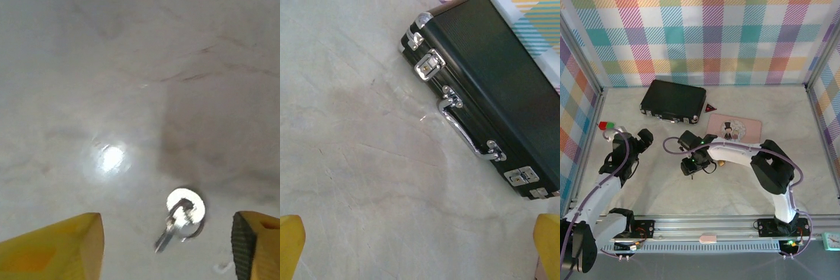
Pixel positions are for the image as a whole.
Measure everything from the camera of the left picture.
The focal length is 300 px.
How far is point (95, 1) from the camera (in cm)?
11.2
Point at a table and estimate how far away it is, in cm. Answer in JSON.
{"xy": [151, 46], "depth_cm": 11.1}
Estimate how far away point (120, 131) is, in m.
0.122
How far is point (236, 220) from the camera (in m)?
0.091
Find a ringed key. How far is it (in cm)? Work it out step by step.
Position in the image: (182, 215)
Edges: (167, 218), (201, 227)
Size in pixels = √((201 − 167)² + (227 − 218)²) = 35 px
True size ≈ 1.4 cm
Depth = focal length × true size / size in pixels = 300 × 1.4 / 35 = 12.0 cm
